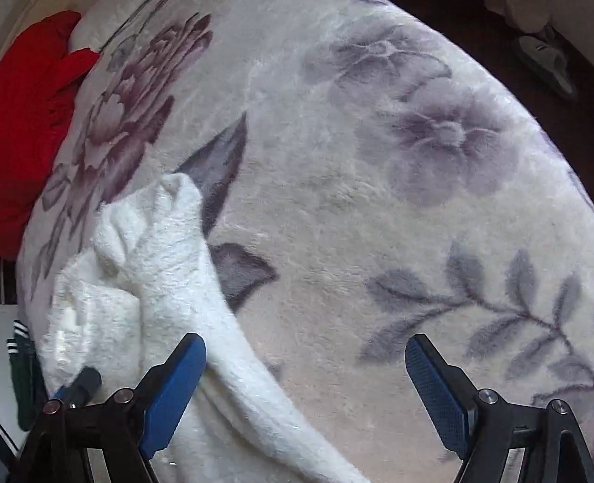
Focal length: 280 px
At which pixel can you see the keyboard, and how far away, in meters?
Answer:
This photo doesn't show any keyboard.
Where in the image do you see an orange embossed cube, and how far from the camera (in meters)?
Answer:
I can't tell, because I don't see any orange embossed cube.
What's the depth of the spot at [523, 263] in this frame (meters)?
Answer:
About 0.142 m.
